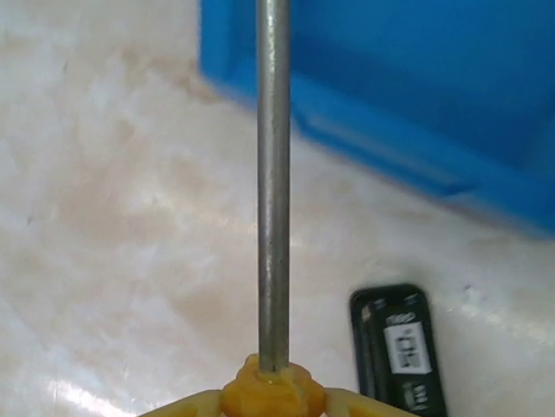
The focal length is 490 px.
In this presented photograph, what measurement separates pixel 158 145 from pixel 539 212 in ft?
0.573

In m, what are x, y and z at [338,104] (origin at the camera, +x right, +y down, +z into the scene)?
(0.023, -0.039, 0.185)

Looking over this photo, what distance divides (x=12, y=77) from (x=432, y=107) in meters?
0.219

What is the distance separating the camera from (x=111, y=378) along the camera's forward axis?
0.241 meters

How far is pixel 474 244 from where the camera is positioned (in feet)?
0.747

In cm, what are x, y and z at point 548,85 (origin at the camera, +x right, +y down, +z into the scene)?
(12.5, -5.6, 22.7)

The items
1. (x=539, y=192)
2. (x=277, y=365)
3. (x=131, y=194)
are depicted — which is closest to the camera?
(x=277, y=365)

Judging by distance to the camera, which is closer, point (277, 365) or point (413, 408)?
point (277, 365)

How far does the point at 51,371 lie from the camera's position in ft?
0.803

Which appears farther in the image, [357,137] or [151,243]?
[151,243]

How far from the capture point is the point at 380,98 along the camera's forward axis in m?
0.236

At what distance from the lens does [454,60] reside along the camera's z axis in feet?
0.766

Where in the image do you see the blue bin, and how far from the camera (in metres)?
(467,52), 0.233 metres

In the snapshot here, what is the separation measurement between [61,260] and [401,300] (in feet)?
0.561

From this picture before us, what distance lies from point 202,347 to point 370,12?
0.600ft

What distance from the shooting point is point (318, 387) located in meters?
0.086

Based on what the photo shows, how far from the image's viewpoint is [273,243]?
0.083 meters

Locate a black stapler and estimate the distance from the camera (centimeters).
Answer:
[404,350], 19.2 centimeters

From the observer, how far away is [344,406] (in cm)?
8.0
